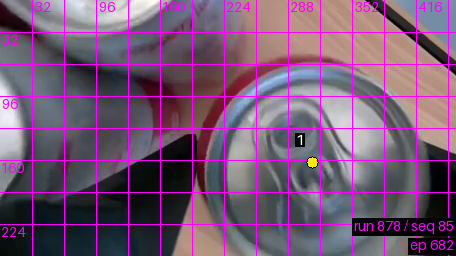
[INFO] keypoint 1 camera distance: 7 centimeters
